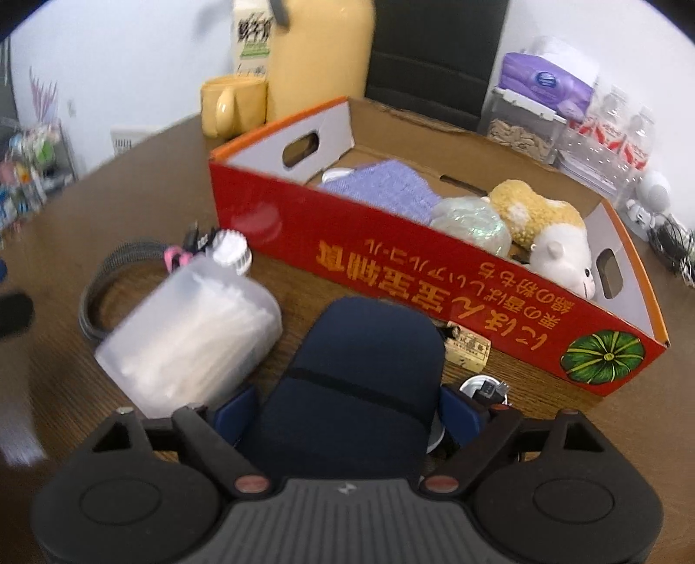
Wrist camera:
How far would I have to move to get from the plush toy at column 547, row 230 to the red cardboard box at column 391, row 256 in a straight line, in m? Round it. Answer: 0.15
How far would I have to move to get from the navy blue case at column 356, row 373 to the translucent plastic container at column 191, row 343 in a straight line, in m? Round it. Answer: 0.07
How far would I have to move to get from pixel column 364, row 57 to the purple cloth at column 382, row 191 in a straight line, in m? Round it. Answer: 0.24
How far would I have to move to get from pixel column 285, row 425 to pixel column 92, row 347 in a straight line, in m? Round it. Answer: 0.16
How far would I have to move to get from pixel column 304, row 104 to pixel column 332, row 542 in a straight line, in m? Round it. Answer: 0.44
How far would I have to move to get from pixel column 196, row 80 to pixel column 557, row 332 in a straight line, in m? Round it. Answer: 0.93
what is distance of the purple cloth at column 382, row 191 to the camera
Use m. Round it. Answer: 0.27
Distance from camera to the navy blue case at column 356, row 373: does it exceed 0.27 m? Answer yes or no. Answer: No.
